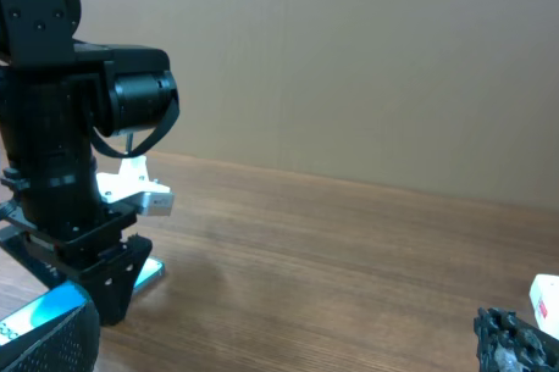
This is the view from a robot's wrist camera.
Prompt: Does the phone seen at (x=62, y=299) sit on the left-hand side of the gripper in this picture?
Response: Yep

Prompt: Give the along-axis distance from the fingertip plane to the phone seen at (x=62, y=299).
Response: That'd be 0.204m.

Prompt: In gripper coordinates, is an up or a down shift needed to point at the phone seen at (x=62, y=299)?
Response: Go down.

